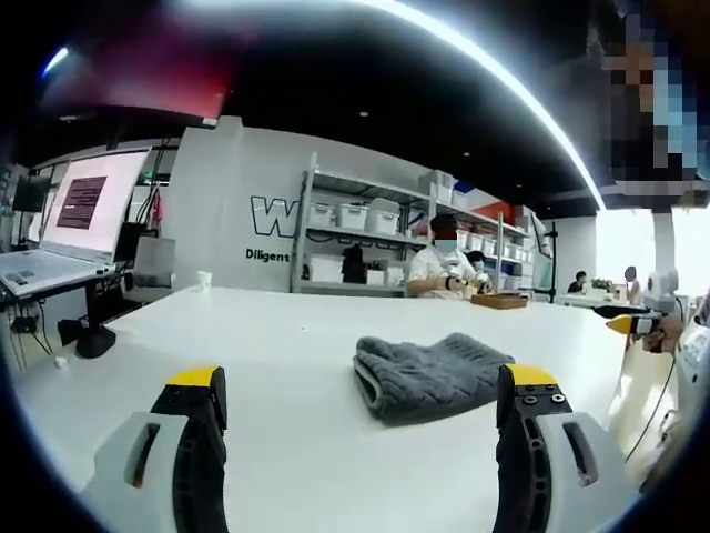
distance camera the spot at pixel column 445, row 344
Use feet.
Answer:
1.4ft
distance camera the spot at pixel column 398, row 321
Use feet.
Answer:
2.5ft
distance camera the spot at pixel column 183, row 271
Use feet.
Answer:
6.8ft
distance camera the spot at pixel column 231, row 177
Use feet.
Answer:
7.7ft
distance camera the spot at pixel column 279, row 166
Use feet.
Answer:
8.9ft
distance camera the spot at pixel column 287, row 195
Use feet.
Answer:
9.1ft
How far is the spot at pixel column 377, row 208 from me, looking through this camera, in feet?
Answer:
8.5ft
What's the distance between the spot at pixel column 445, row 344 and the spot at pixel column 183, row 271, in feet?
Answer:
8.8ft
